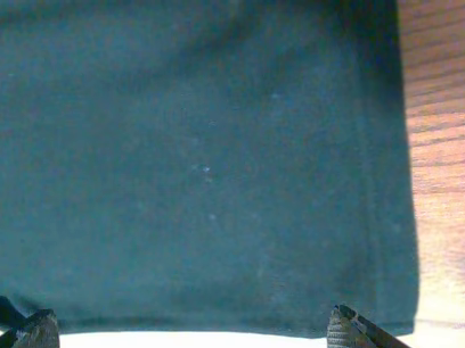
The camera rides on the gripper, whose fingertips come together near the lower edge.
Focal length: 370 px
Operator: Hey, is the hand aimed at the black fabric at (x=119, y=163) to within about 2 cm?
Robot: no
